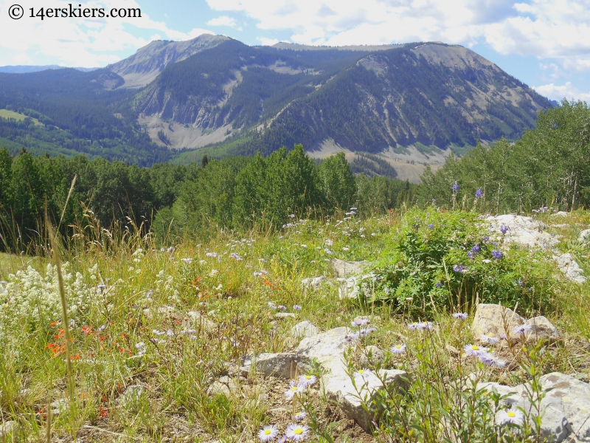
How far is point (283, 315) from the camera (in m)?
4.129
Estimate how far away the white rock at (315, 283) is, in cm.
521.9
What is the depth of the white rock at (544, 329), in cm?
314.1
